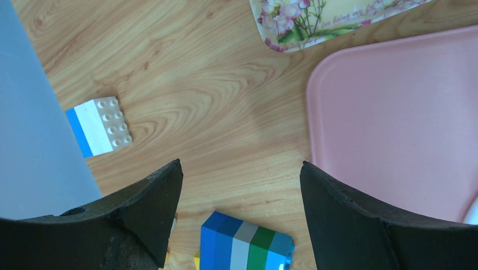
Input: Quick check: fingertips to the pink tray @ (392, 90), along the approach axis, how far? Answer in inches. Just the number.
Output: 2.7
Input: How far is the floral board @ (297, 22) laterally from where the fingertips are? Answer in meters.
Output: right by 0.046
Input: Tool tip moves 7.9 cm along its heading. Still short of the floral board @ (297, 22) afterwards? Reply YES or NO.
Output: YES.
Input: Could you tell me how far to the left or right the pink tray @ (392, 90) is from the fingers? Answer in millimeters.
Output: right by 119
